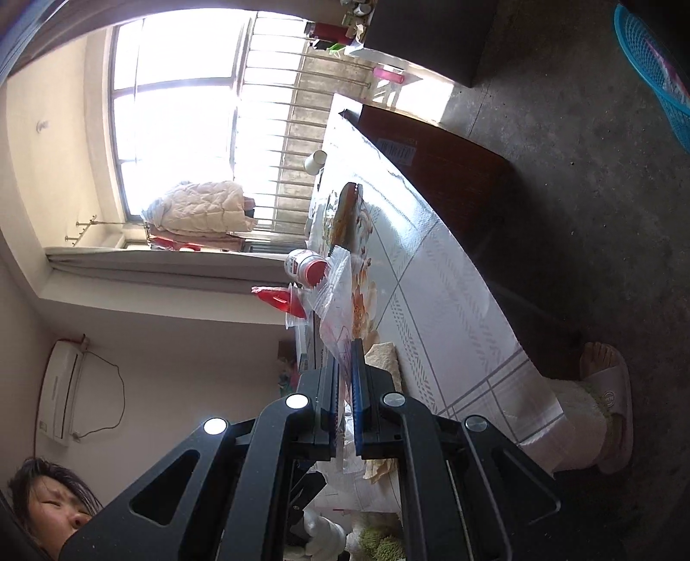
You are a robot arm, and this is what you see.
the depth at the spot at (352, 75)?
5.3 feet.
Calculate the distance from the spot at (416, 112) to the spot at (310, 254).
3.6 feet.
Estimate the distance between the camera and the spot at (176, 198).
6.0 feet.
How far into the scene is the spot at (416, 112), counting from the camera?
3.4 feet.
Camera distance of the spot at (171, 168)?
6.6 feet.
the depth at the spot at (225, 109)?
5.7 feet.
